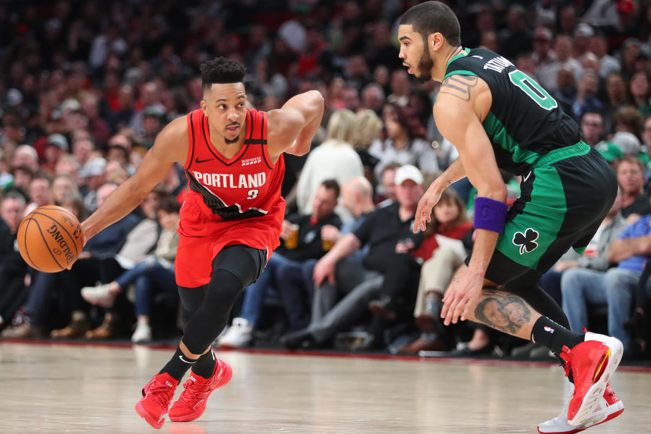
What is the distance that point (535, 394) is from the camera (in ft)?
36.4

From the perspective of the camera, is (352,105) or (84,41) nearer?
(352,105)

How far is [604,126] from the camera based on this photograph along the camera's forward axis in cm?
1940

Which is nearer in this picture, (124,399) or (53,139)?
(124,399)

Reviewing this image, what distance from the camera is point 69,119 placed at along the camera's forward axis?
27757 millimetres

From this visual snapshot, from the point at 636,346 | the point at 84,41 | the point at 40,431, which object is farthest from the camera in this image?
the point at 84,41

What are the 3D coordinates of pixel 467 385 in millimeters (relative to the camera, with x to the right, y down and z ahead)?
(895, 1063, 11936)

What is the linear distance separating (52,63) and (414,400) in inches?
1063

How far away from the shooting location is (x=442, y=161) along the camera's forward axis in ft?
65.3

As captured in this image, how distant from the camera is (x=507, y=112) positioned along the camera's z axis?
7971mm

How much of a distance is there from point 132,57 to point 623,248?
770 inches

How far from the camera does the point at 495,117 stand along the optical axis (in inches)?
314

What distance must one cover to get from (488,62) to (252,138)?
132 cm

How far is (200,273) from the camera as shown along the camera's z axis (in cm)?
919

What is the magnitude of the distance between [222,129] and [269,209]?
85cm

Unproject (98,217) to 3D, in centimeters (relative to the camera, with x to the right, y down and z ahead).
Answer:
(-107, 0, 892)

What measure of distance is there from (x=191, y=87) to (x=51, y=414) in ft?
66.1

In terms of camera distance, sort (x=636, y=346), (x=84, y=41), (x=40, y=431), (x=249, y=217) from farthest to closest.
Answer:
(x=84, y=41) → (x=636, y=346) → (x=249, y=217) → (x=40, y=431)

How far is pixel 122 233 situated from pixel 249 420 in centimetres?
1237

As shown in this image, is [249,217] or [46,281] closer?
[249,217]

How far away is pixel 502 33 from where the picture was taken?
25.7 meters

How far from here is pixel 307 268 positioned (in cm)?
1772

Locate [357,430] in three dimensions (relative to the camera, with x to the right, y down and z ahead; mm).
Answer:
(133, 899, 7969)
